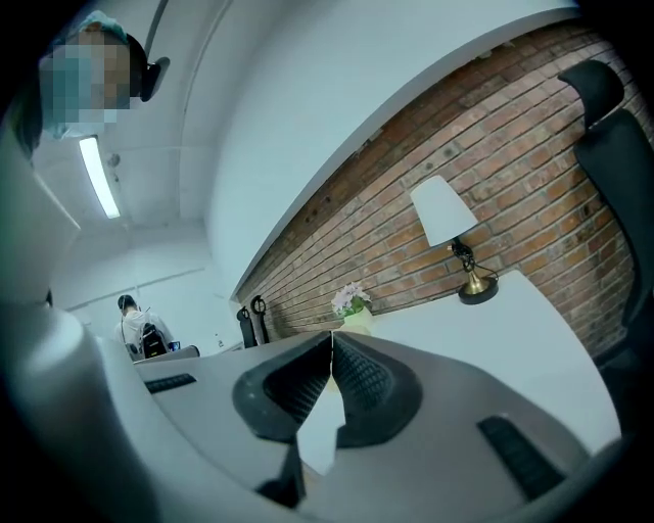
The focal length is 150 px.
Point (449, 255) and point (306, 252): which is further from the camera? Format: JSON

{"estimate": "point (306, 252)"}

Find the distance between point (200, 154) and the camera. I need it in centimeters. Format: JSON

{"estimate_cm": 143.7}

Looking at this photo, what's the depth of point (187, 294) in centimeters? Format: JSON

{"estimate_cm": 191.3}

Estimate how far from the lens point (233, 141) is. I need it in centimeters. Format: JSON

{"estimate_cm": 106.8}

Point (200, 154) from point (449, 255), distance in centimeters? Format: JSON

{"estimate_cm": 268.7}

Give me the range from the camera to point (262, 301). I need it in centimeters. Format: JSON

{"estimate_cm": 138.8}

